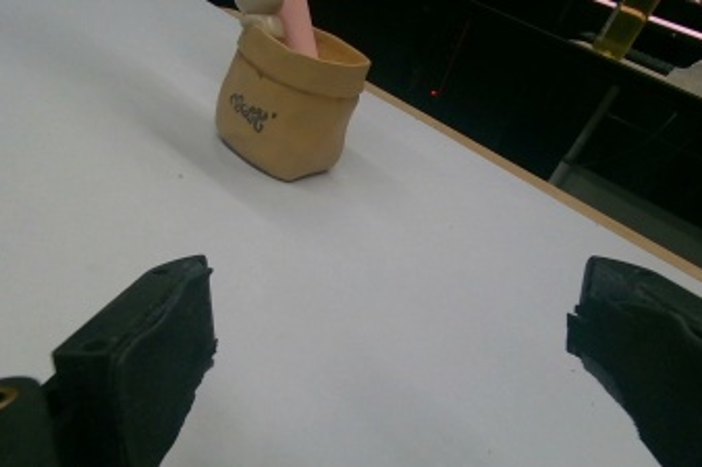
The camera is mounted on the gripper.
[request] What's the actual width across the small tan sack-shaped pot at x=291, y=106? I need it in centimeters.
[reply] 7.9 centimeters
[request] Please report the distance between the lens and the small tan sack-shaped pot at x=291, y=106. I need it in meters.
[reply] 0.253 meters
